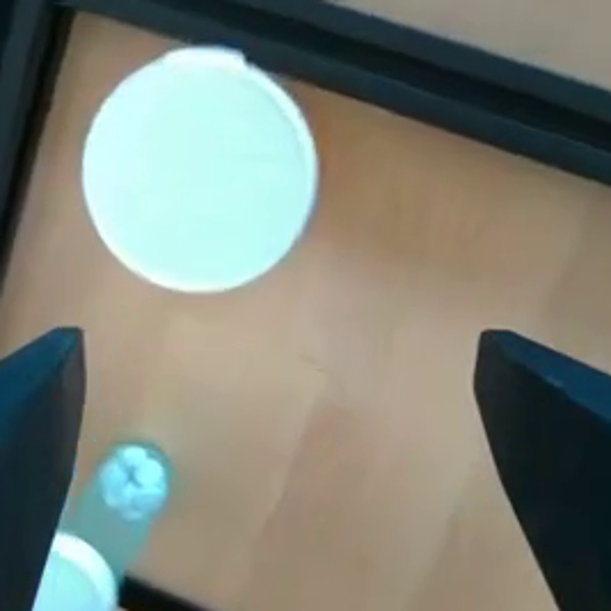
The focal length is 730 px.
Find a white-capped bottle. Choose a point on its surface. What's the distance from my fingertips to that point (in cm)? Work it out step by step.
Where the fingertips would meet: at (291, 350), depth ~ 10.9 cm
White-capped bottle: at (200, 170), depth ~ 13.7 cm
Ahead = object depth - fingertip depth = 13.7 - 10.9 = 2.8 cm
Right of the fingertips ~ -1.4 cm
Down from the fingertips ~ -2.9 cm
Total distance = sqrt(ahead**2 + right**2 + down**2) = sqrt(2.8**2 + (-1.4)**2 + (-2.9)**2) = 4.3 cm
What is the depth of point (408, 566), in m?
0.208
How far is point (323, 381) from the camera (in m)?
0.206
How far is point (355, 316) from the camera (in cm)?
20.1
